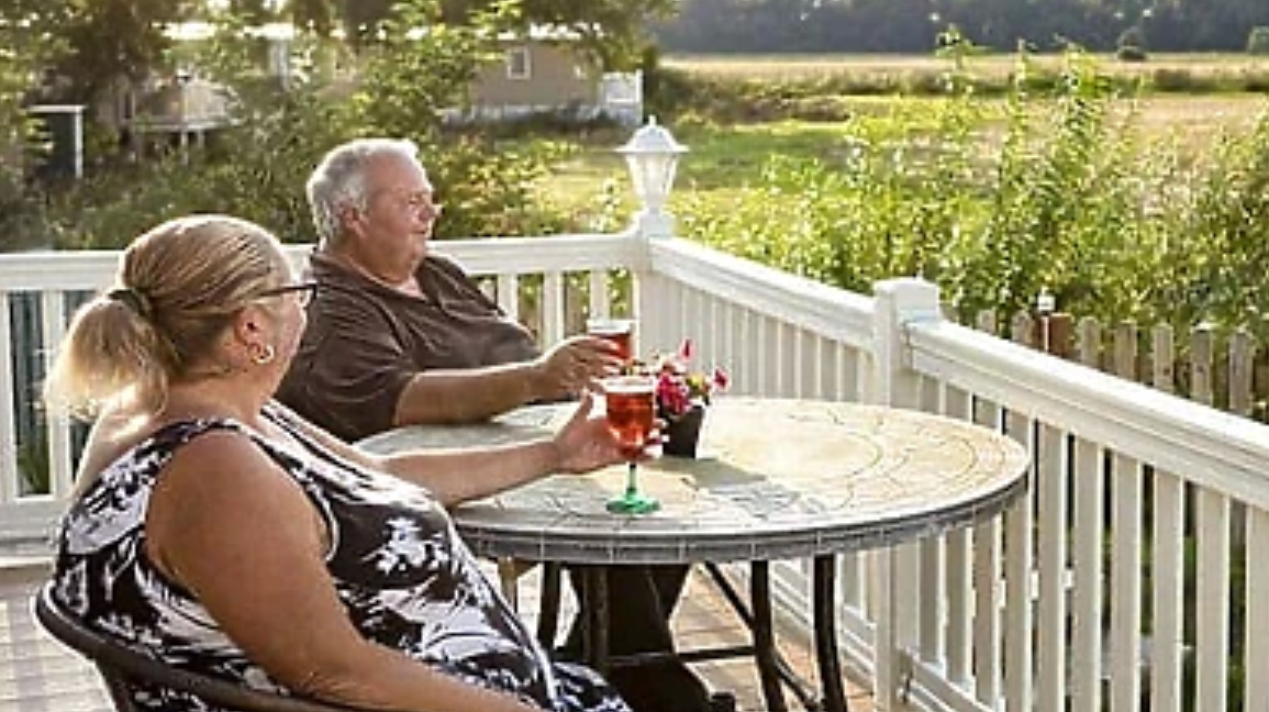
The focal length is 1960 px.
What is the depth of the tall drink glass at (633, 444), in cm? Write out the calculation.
Opposite edges: (628, 374), (633, 514)
Physical size ≈ 19.2 cm
Size in the image = √((633 − 628)² + (514 − 374)²) = 140 px
Distance = focal length × physical size ÷ size in the image = 1960 × 19.2 ÷ 140 = 268.8 cm
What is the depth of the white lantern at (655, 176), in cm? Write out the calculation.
Opposite edges: (646, 120), (671, 235)
Physical size ≈ 33.2 cm
Size in the image = √((671 − 646)² + (235 − 120)²) = 118 px
Distance = focal length × physical size ÷ size in the image = 1960 × 33.2 ÷ 118 = 551.5 cm
